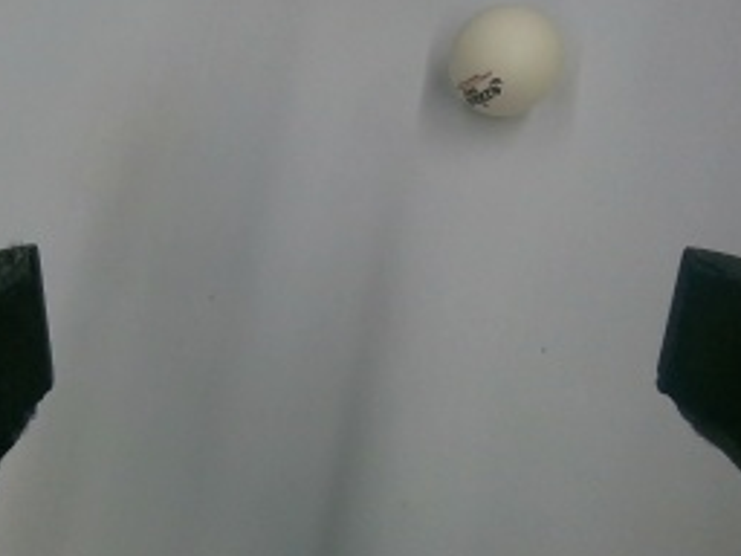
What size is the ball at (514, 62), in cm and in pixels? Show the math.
True size: about 4.0 cm
Edges: (447, 62), (562, 62)
Size in pixels = 562 - 447 = 115 px
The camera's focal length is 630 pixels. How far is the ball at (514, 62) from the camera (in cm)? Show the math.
Depth = focal length * true size / size in pixels = 630 * 4.0 / 115 = 21.9 cm
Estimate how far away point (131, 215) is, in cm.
27.5
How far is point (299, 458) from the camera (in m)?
0.233
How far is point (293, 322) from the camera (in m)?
0.247
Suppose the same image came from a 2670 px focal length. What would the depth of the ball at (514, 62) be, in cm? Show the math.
Depth = focal length * true size / size in pixels = 2670 * 4.0 / 115 = 92.9 cm
